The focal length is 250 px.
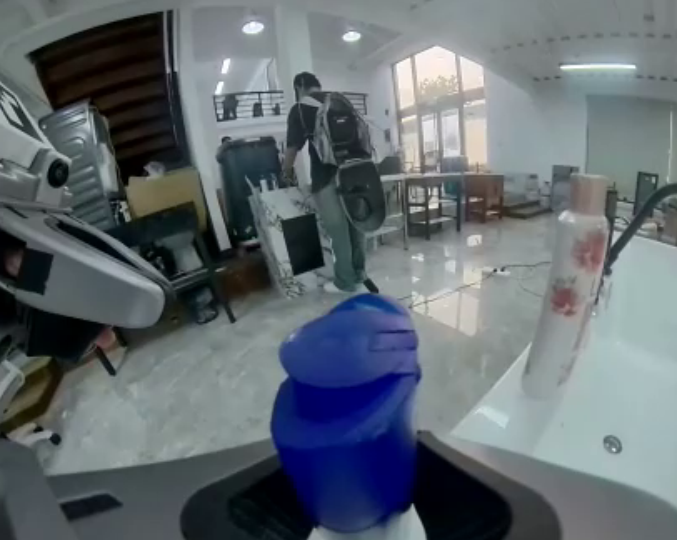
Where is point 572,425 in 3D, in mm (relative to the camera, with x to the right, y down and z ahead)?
(223, 145, 149)

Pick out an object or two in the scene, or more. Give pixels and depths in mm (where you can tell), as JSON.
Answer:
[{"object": "black faucet", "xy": [641, 212]}, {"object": "blue cap", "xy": [347, 407]}, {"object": "pink-and-white bottle", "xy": [576, 280], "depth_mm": 143}]

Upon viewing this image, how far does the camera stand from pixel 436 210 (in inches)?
130.60

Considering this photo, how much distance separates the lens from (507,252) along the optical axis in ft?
7.178

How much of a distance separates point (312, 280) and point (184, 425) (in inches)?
53.76

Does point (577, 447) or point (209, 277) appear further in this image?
point (209, 277)

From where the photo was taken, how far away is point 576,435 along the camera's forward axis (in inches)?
5.47

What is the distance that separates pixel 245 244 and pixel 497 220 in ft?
12.038

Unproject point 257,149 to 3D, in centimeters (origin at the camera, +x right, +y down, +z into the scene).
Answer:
(-76.2, -112.5, 228.1)

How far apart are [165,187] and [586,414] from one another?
93.98 inches

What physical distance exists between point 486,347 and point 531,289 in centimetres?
80.2

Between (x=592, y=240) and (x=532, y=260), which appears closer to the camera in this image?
(x=592, y=240)

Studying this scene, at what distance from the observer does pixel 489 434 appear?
0.568 feet

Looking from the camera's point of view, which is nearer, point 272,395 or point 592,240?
point 592,240

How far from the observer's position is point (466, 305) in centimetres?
141.7

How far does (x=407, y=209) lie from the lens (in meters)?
2.870

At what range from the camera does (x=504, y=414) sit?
0.188 meters

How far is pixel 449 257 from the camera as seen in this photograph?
2272 mm
